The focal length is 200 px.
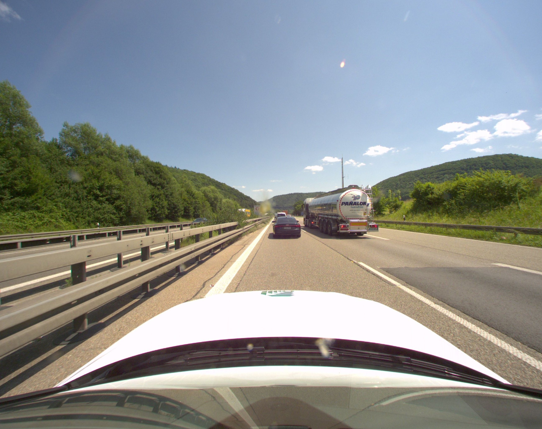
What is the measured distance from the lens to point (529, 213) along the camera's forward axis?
42.2 feet

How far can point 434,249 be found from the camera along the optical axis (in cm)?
845

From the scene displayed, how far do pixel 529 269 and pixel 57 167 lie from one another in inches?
1598

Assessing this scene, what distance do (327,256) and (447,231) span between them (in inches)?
456

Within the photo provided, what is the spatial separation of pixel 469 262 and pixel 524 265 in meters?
1.27

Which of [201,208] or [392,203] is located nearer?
[392,203]

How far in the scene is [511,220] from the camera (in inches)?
517

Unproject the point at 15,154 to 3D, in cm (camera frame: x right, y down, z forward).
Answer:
(-2565, -570, 2003)

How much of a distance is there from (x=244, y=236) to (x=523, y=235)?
14.7 meters

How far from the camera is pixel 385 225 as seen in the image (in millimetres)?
21731

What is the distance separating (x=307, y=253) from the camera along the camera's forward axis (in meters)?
8.04

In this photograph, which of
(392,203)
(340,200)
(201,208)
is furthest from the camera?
(201,208)

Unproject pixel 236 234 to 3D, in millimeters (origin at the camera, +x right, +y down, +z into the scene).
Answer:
(-2086, 1144, 11018)

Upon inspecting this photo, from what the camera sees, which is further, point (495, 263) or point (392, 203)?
point (392, 203)

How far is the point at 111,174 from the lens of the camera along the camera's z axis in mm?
28454

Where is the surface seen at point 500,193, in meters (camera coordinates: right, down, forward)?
(17.68, -1.57, 15.90)

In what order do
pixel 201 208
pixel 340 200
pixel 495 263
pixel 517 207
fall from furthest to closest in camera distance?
pixel 201 208 > pixel 517 207 > pixel 340 200 > pixel 495 263

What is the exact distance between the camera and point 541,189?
14.6m

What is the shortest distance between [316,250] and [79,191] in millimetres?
31629

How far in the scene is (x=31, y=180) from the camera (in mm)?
20945

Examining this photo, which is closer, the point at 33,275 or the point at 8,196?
the point at 33,275

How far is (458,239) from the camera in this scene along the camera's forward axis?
37.1ft

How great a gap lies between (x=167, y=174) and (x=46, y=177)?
25.2m
